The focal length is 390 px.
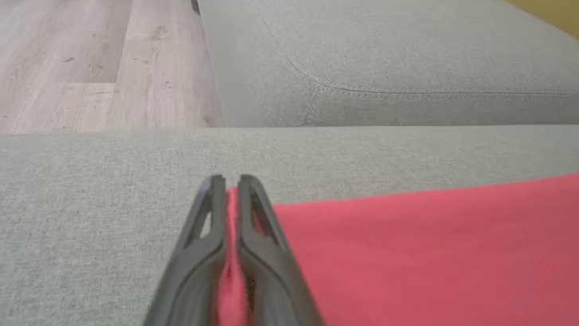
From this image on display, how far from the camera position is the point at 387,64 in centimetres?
48.2

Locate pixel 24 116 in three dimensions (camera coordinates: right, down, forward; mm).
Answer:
(-615, -108, 818)

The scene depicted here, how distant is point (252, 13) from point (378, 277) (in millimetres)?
558

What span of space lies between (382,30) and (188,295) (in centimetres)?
52.7

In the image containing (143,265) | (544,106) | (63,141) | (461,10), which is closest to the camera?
(143,265)

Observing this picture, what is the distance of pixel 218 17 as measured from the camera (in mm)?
844

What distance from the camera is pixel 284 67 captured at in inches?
19.53

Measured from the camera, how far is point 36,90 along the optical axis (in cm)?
90.8

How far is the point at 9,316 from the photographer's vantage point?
5.55 inches

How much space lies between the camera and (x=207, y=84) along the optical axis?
1.067 m

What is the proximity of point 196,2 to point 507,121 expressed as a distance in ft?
4.475

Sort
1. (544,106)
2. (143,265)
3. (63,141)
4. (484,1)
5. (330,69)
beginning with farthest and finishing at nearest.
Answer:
1. (484,1)
2. (544,106)
3. (330,69)
4. (63,141)
5. (143,265)

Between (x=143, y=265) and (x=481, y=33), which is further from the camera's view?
(x=481, y=33)

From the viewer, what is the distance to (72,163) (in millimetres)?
224

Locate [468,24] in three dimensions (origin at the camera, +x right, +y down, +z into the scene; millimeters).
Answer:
(257, -201, 597)

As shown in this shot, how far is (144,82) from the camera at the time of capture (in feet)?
3.388

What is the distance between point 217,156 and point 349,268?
11.7 cm

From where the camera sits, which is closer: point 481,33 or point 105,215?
point 105,215

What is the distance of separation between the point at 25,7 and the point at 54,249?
1574mm

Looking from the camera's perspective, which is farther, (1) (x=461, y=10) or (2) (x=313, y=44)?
(1) (x=461, y=10)

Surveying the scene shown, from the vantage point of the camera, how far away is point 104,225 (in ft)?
0.613

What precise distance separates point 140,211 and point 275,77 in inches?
13.28

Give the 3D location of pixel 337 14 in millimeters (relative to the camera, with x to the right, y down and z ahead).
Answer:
(67, -212, 567)
